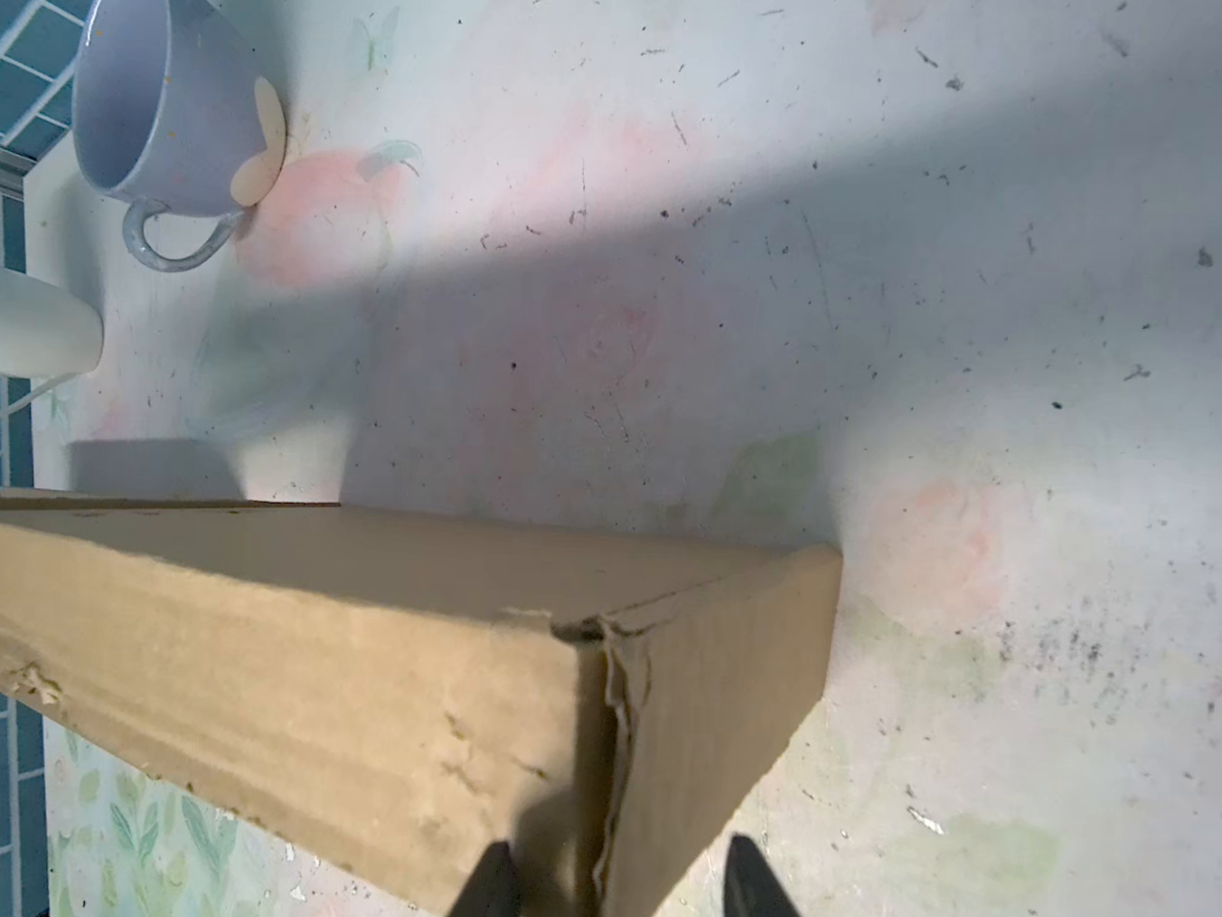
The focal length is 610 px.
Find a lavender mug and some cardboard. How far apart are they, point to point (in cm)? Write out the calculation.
Lavender mug: pixel (180, 120), depth: about 32.6 cm
Cardboard: pixel (415, 685), depth: about 10.5 cm
Offset across the image: about 30.1 cm
Depth offset = 32.6 - 10.5 = 22.1 cm
Straight-line distance = sqrt(offset across the image^2 + depth offset^2) = sqrt(30.1^2 + 22.1^2) = 37.3 cm
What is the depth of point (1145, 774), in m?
0.181
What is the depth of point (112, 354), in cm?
52.1
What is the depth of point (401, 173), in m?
0.340
